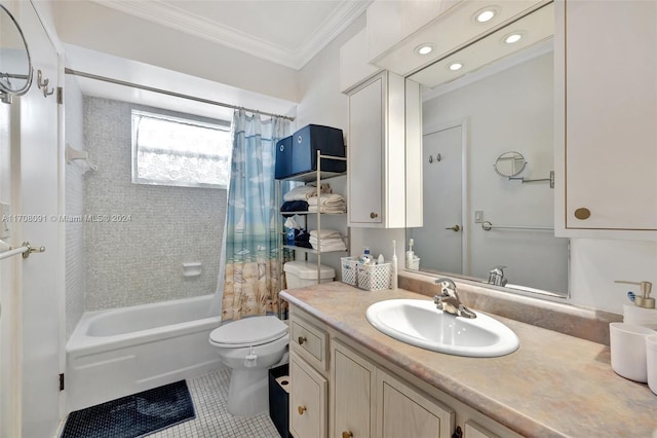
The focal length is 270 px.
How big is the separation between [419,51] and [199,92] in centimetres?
176

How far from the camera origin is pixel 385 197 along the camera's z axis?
138cm

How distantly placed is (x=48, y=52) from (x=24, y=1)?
371 mm

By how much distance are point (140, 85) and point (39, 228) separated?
4.14ft

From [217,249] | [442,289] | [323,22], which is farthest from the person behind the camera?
[217,249]

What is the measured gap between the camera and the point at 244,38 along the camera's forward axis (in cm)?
208

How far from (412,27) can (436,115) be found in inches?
16.2

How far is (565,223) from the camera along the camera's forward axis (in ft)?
2.43

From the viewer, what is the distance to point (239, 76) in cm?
214

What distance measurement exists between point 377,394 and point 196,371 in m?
1.88

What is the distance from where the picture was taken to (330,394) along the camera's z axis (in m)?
1.09

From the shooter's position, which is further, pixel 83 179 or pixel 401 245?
pixel 83 179

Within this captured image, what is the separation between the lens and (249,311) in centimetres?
228

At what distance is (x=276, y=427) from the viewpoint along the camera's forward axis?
164 cm

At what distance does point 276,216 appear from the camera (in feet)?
7.99

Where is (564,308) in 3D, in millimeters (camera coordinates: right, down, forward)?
(771, 294, 889)

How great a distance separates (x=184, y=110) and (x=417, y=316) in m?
2.72

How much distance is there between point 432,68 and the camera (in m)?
1.30

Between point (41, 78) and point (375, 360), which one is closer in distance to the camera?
point (375, 360)

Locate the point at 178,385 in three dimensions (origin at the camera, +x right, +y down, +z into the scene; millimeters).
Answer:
(-1131, 1247, 2043)

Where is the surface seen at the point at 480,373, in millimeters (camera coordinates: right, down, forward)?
(367, 372, 655)

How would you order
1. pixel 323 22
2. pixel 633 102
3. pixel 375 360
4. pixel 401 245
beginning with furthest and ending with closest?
1. pixel 323 22
2. pixel 401 245
3. pixel 375 360
4. pixel 633 102

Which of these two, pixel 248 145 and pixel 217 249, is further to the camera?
pixel 217 249
